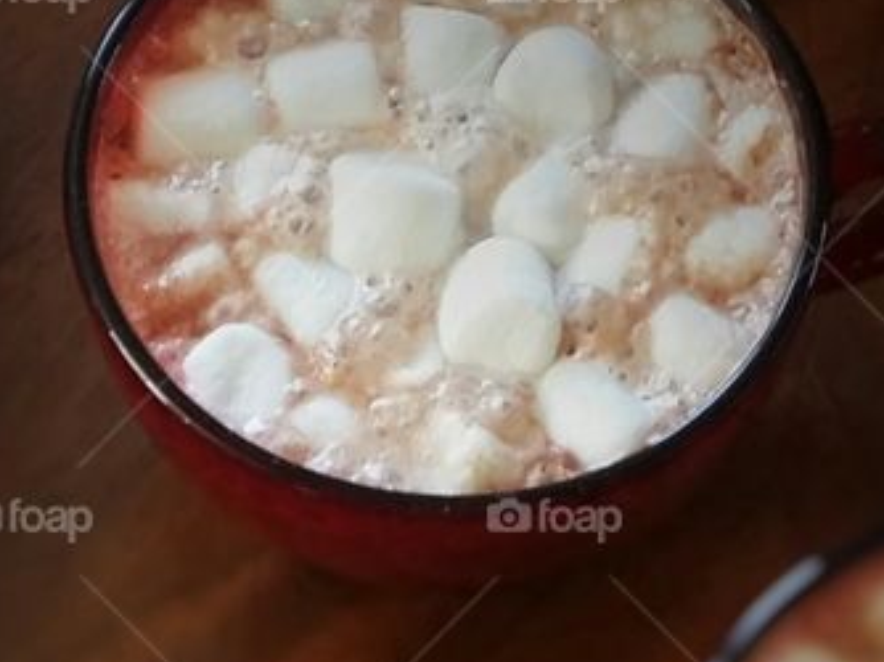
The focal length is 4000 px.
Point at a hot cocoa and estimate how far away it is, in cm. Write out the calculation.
Position in the image: (451, 189)
Edges: (91, 173), (805, 205)
Apparent size = √((805 − 91)² + (205 − 173)²) = 715 px
Actual size ≈ 8.4 cm
Distance = focal length × actual size / apparent size = 4000 × 8.4 / 715 = 47.0 cm
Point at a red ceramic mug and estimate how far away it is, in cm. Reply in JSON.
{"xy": [477, 536], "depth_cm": 45.2}
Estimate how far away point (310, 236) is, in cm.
46.9
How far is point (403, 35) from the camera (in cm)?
47.8
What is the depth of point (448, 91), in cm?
47.4
